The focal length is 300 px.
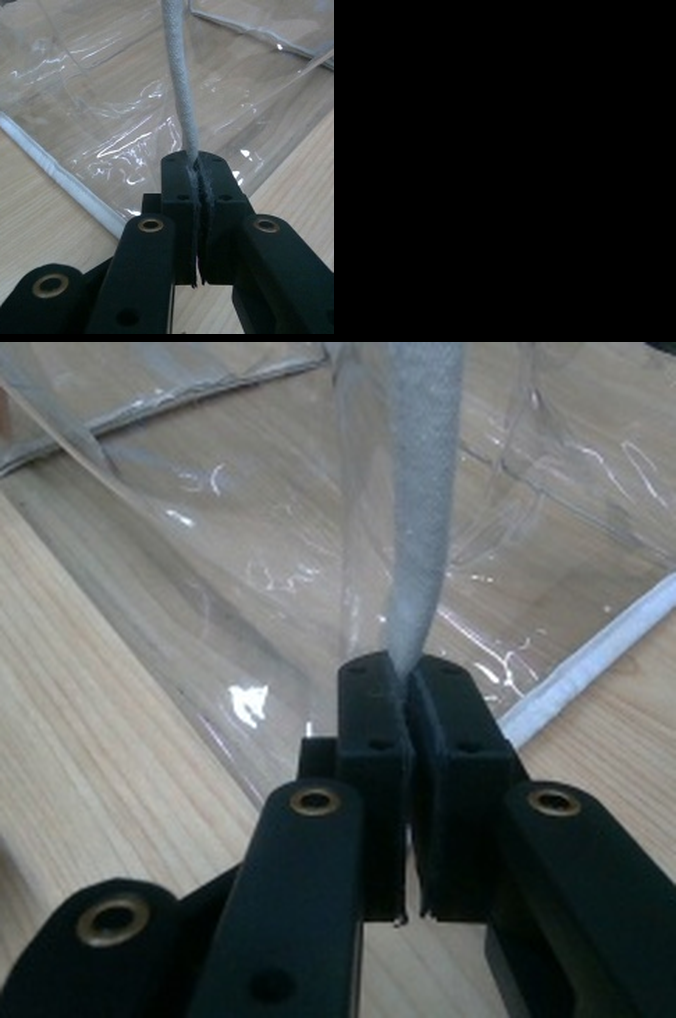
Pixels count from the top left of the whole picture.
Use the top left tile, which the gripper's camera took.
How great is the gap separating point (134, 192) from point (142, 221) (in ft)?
0.42

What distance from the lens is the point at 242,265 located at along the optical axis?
0.248ft

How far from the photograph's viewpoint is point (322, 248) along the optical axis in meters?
0.18

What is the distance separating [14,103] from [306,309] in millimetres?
277

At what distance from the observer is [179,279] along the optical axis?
0.267 ft

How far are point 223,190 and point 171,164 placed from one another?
27 mm

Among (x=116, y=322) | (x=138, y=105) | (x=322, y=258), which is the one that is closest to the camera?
(x=116, y=322)

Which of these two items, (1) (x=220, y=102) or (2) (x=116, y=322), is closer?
(2) (x=116, y=322)

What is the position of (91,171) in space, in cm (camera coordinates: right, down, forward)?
(-5.4, 0.3, 21.5)

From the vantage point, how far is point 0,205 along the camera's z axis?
0.20 metres

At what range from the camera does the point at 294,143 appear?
8.93 inches

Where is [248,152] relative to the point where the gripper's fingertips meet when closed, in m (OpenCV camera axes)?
(0.052, -0.018, 0.109)

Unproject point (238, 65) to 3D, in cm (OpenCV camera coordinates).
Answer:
(6.8, -9.6, 28.7)

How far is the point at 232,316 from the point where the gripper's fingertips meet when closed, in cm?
8.5

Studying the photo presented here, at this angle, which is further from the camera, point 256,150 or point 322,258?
point 256,150

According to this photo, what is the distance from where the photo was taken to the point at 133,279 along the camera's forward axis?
0.06 meters

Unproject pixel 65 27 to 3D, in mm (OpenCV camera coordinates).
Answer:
(-112, -155, 333)

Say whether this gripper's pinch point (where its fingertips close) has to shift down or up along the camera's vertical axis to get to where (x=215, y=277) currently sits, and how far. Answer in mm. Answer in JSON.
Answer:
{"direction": "down", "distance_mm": 23}

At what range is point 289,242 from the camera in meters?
0.07

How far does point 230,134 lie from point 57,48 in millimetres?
201

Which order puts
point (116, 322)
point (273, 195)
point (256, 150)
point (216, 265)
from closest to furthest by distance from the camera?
1. point (116, 322)
2. point (216, 265)
3. point (273, 195)
4. point (256, 150)

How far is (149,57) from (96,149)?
0.410ft

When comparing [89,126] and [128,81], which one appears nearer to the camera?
[89,126]

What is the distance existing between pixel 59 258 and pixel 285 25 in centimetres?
32.3

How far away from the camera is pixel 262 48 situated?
0.31 meters

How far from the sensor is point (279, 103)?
254mm

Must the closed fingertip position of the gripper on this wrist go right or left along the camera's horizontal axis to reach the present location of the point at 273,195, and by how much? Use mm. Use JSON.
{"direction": "right", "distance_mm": 62}
